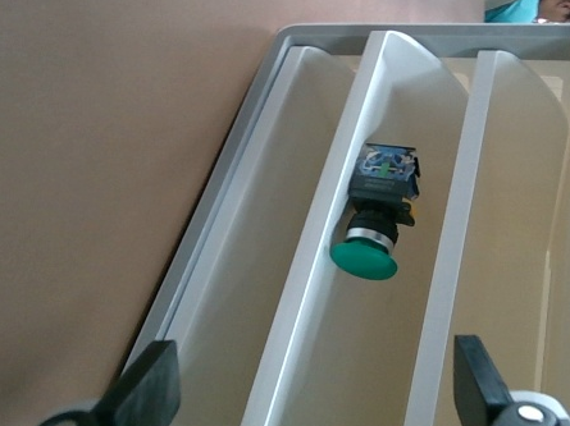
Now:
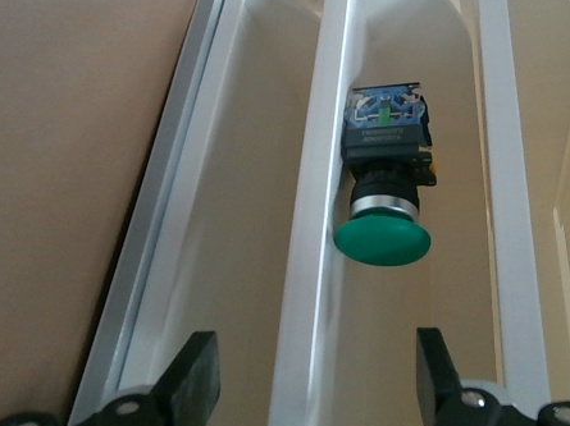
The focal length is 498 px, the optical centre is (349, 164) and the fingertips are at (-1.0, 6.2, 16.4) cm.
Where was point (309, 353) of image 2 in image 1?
[289, 336]
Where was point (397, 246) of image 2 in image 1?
[371, 267]
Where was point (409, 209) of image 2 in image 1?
[386, 242]
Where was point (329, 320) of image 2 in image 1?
[316, 311]
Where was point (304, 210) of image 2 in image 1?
[308, 232]
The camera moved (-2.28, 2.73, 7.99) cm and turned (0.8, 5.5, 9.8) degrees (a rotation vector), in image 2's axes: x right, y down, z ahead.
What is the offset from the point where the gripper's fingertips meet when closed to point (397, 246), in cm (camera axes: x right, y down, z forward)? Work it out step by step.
Same point in image 1: (371, 267)
Lens distortion: small
Corrected for the turn = (371, 267) rotated by (-0.8, -5.5, -9.8) degrees = (341, 273)
Shift in x = 341 − 397 = -56 px
Pixels from centre = 341 − 349 = -8 px
Depth = (focal length × move right − pixels from centre × move ahead) / shift = (498 × (-2.28) − (-8) × 7.99) / (-56) = (-1135.44 − (-63.92)) / (-56) = -1071.52 / (-56) = 19.1 cm
Right of the camera = (x − centre x) × depth / focal length = (397 − 349) × 19.1 / 498 = 1.8 cm
Down from the camera = (y − centre y) × depth / focal length = (246 − 164) × 19.1 / 498 = 3.1 cm
From the fingertips = (right, down, depth) − fingertips = (1.8, 3.1, 19.1) − (-1.0, 6.2, 16.4) = (2.8, -3.1, 2.7) cm
Between the fingers? no
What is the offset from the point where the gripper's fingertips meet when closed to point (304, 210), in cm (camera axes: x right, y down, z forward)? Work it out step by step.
Same point in image 1: (308, 232)
Lens distortion: small
Corrected for the turn = (308, 232) rotated by (-0.8, -5.5, -9.8) degrees = (272, 250)
Shift in y = 250 − 210 = 40 px
Pixels from centre = 250 − 164 = 86 px
Depth = (focal length × move down − pixels from centre × move ahead) / shift = (498 × 2.73 − 86 × 7.99) / 40 = (1359.54 − 687.14) / 40 = 672.4 / 40 = 16.8 cm
Right of the camera = (x − centre x) × depth / focal length = (304 − 349) × 16.8 / 498 = -1.5 cm
Down from the camera = (y − centre y) × depth / focal length = (210 − 164) × 16.8 / 498 = 1.6 cm
From the fingertips = (right, down, depth) − fingertips = (-1.5, 1.6, 16.8) − (-1.0, 6.2, 16.4) = (-0.5, -4.6, 0.4) cm
Between the fingers? no
